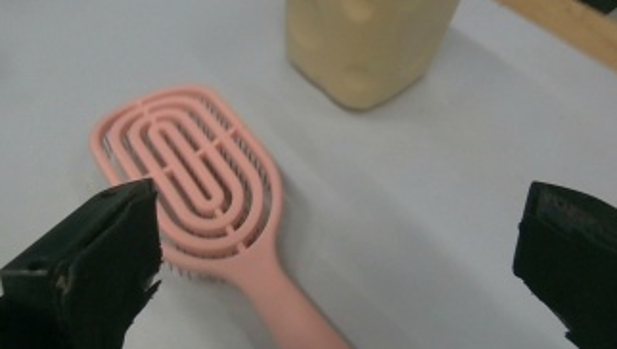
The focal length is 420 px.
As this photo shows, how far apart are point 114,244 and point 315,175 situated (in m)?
0.180

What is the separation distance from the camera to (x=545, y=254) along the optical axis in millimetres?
84

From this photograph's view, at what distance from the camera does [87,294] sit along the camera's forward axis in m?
0.064

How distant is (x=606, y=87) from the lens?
1.012 ft

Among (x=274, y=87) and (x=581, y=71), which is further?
(x=581, y=71)

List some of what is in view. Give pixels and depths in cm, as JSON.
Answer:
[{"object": "brush handle", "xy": [301, 323], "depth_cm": 17.7}]

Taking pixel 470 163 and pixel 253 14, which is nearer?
pixel 470 163

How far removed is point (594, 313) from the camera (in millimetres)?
73

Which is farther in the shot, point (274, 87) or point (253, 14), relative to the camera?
point (253, 14)

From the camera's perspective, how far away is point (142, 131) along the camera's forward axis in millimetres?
218

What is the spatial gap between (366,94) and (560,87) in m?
0.154

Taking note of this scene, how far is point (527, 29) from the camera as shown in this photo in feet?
1.108

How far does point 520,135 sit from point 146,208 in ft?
0.853

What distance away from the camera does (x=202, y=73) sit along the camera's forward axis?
0.928 feet

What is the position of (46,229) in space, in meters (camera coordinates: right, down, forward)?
(-0.138, 0.029, 0.214)

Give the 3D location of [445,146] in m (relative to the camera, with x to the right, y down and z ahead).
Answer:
(0.086, -0.017, 0.266)

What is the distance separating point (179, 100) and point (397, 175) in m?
0.133

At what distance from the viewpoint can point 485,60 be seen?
313 mm
